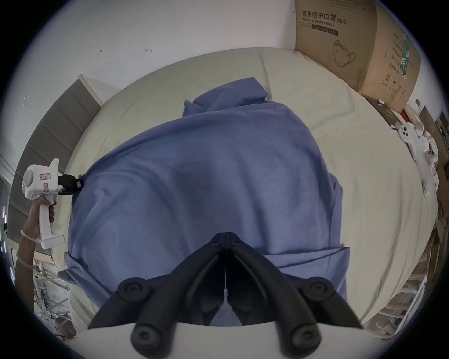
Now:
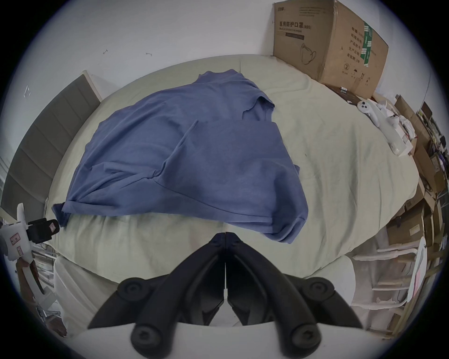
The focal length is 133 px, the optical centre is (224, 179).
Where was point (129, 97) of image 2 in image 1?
[124, 108]
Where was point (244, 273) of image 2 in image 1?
on the gripper
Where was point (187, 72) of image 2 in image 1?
[194, 72]
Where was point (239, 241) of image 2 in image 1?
on the gripper
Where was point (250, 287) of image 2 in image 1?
on the gripper
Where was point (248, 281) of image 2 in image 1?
on the gripper
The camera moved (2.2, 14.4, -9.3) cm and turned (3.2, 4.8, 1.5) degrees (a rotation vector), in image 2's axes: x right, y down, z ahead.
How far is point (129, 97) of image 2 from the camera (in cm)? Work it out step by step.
Match in image 1: (124, 108)
Lens distortion: too large to triangulate
Depth ≈ 45.9 cm
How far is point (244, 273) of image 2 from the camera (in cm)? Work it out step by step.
Match in image 1: it moves with the camera, so can't triangulate
Depth ≈ 6.6 cm
